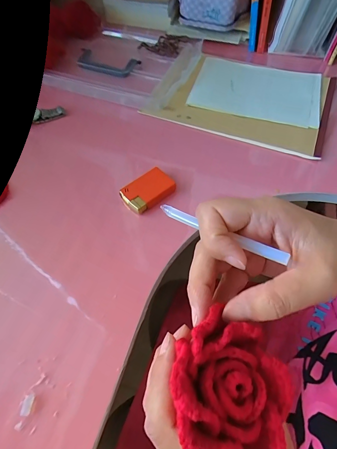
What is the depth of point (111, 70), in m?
0.472
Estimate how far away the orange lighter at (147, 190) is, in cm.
32.9
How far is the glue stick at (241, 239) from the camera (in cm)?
18.5
